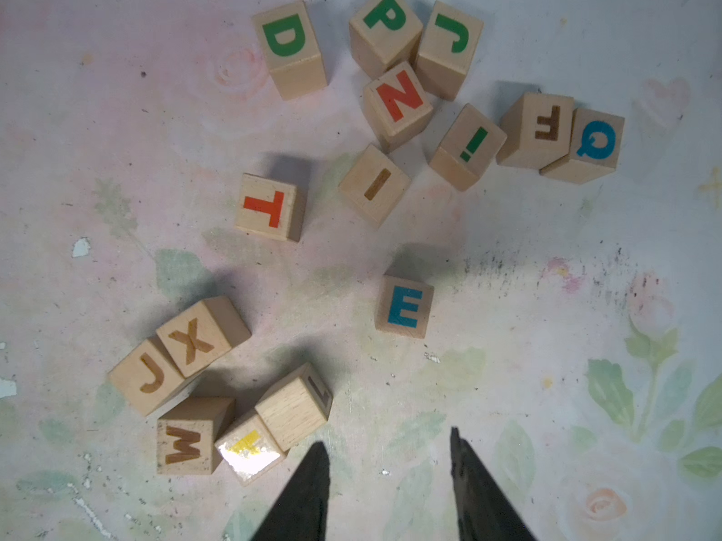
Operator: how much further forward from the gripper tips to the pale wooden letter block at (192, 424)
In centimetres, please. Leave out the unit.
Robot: 5.4
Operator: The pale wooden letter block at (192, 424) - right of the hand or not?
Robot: No.
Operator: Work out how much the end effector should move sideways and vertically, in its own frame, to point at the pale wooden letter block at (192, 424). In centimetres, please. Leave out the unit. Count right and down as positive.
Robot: [-10.9, 5.6]
